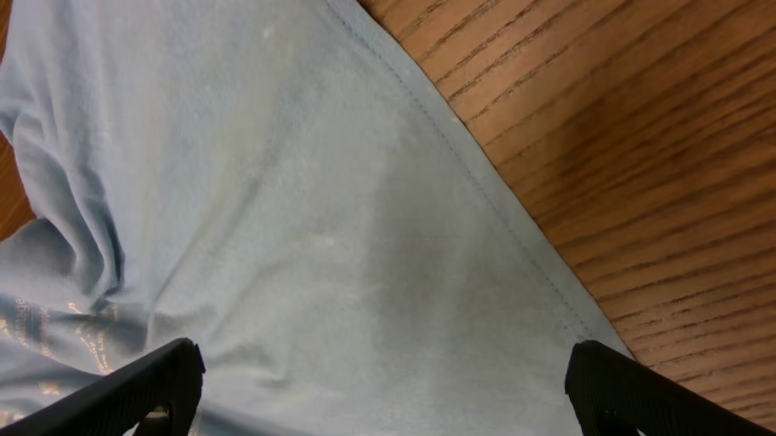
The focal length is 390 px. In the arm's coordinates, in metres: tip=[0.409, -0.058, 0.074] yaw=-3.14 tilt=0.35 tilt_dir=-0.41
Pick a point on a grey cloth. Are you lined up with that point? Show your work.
Grey cloth: at (284, 222)
Going straight down, the gripper lands at: (446, 245)
Gap right in the picture ~ -0.081 m
Gap up in the picture ~ 0.001 m
Picture right, in the arm's axes = (cos(yaw), sin(yaw)) = (cos(-3.14), sin(-3.14)) = (-1.000, -0.002)
Picture up, in the arm's axes = (-sin(yaw), cos(yaw)) = (0.002, -1.000)
Move = gap right * picture right + gap up * picture up = -0.081 * (-1.000, -0.002) + 0.001 * (0.002, -1.000) = (0.081, -0.001) m
Target = tip + move = (0.409, -0.058) + (0.081, -0.001) = (0.490, -0.059) m
Length of the move = sqrt(0.081**2 + (-0.001)**2) = 0.081 m
Lined up (within 0.02 m)? 0.081 >= 0.02, so no
